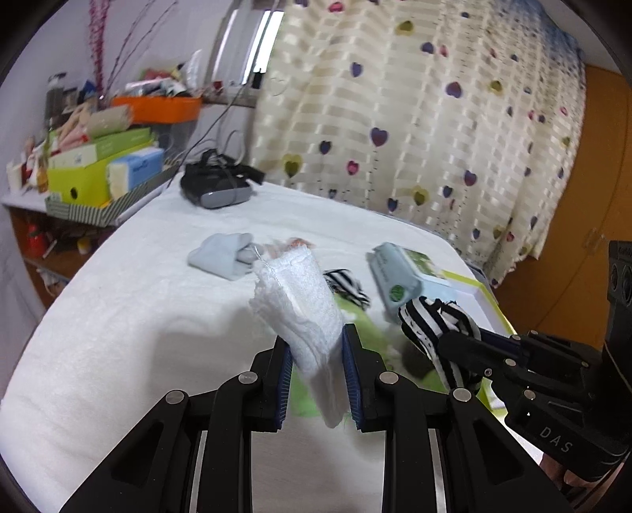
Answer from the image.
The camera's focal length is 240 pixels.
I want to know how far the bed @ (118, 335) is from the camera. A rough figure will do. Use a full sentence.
The distance between the camera and the bed @ (118, 335) comes out to 18 centimetres.
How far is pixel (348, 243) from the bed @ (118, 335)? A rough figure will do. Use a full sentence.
Pixel (348, 243) and the bed @ (118, 335) sit about 40 centimetres from each other.
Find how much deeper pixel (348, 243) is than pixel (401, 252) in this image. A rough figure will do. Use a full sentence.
The distance from the camera to pixel (348, 243) exceeds that to pixel (401, 252) by 11 centimetres.
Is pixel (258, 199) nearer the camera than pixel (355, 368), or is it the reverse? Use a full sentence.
Of pixel (258, 199) and pixel (355, 368), the shallower in depth is pixel (355, 368).
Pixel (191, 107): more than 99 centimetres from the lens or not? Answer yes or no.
no
